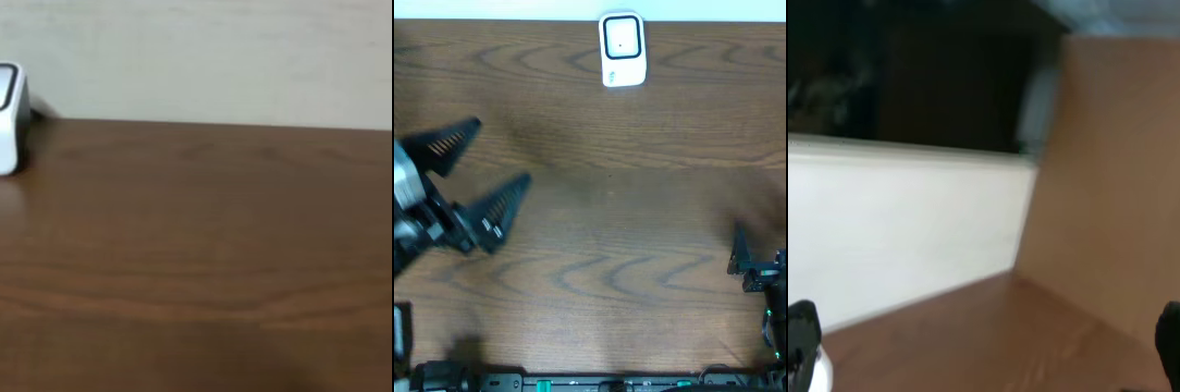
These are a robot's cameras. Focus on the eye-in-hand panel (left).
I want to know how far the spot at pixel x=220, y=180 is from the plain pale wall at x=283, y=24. approx 21.2 cm
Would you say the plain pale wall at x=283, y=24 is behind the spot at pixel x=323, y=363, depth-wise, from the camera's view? yes
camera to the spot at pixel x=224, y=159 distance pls Looks like 52.6 cm.
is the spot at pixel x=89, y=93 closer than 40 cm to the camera no
